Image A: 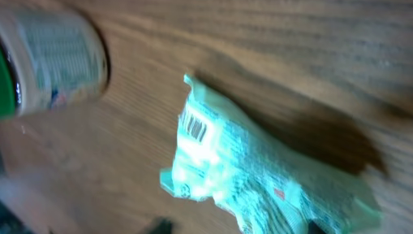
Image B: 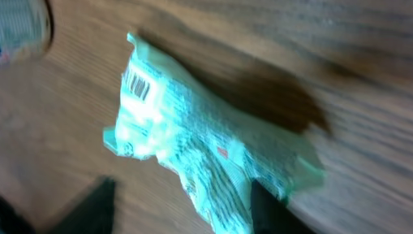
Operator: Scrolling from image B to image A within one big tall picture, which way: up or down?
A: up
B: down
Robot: A
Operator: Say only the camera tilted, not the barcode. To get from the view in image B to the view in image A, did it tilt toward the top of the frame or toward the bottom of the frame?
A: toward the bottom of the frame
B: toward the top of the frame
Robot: B
